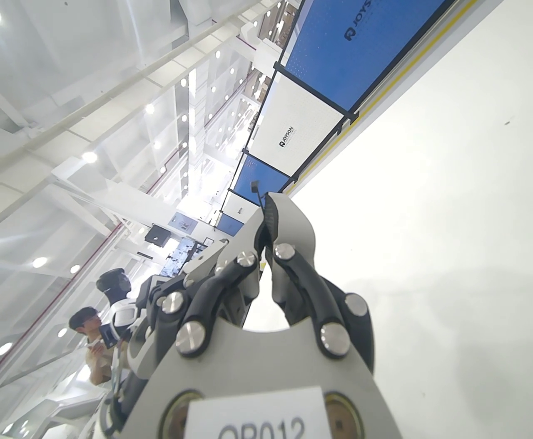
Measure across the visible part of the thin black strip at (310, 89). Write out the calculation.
Actual span: about 104.1 cm
Edges: (274, 64), (349, 117)
Apparent span = sqrt((349 - 274)^2 + (117 - 64)^2) = 92 px
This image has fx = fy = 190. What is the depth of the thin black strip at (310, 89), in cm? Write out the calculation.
Depth = focal length * actual span / apparent span = 190 * 104.1 / 92 = 215.0 cm
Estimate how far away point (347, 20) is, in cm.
164.8
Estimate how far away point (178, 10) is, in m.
5.287
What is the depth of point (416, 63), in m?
1.554
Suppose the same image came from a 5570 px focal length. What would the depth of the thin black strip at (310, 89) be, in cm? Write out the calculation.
Depth = focal length * actual span / apparent span = 5570 * 104.1 / 92 = 6302.6 cm
